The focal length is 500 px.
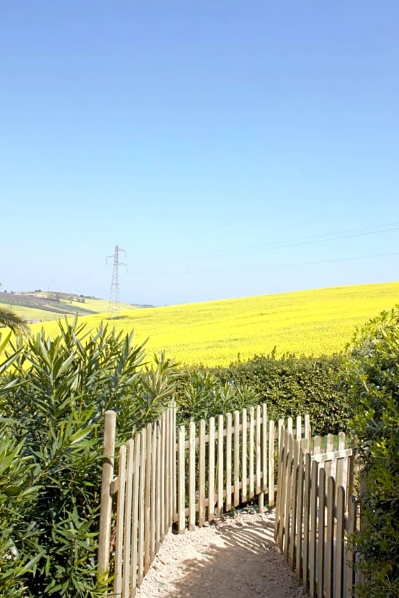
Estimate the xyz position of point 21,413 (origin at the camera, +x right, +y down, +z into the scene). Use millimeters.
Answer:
(-1401, 898, 3934)

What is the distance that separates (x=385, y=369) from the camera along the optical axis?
3.00 m

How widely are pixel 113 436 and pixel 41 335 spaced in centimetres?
99

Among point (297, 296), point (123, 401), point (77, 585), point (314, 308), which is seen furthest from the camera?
point (297, 296)

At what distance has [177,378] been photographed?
880 cm

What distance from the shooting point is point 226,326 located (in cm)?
2425

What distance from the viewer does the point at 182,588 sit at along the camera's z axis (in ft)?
14.6

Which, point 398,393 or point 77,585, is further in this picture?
point 77,585

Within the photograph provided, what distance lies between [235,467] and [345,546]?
2430mm

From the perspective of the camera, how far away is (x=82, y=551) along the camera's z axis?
356 cm

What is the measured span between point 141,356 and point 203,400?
2453 millimetres

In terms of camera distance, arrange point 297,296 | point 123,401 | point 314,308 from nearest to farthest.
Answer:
1. point 123,401
2. point 314,308
3. point 297,296

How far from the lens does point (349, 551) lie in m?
3.62

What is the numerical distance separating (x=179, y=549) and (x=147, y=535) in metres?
1.02

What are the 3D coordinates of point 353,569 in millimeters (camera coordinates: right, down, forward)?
(1037, 1823, 3367)

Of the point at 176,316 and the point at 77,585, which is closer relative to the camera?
the point at 77,585

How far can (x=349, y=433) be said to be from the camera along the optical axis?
3439mm

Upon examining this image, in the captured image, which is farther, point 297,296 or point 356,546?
point 297,296

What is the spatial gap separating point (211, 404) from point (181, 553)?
6.53 feet

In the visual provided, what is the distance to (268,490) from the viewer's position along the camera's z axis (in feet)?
21.7

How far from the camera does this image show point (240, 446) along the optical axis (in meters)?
6.43

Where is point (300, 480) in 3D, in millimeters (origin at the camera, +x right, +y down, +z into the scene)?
(905, 1626, 4477)

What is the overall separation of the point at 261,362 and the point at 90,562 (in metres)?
5.96
